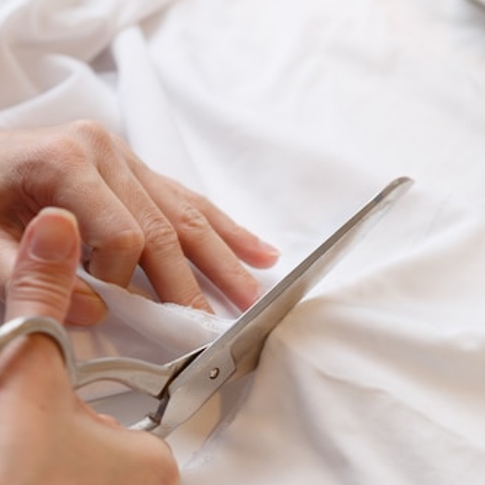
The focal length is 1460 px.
**How long is the scissor blade near x=260, y=320, measured along its longest visible side? Use a full sentence.**
From one end to the other, the scissor blade near x=260, y=320 is roughly 14.4 centimeters.

**Camera-to-scissor blade near x=260, y=320 range? Use a full sentence.**
The camera depth at the scissor blade near x=260, y=320 is 58.8 centimeters.

